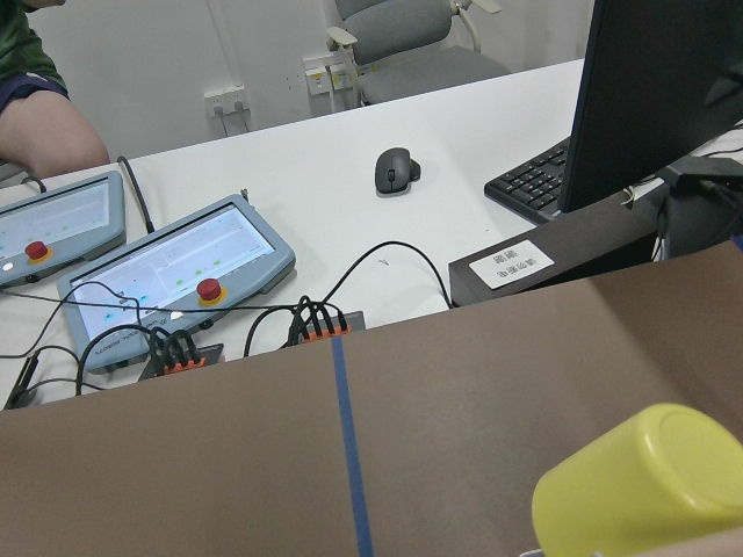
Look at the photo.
After rotating the picture half a turn, is the mouse on the left or right of the black monitor?

Right.

In a nearest-first ordering of the black monitor and the mouse by distance from the camera, would placing the mouse second be wrong or correct?

Correct.

Would pulling the black monitor to the right bring it closer to the centre of the photo?

No.

Flicking between left and right images of a stereo camera here, which would appear to jump less: the black monitor or the mouse?

The mouse.

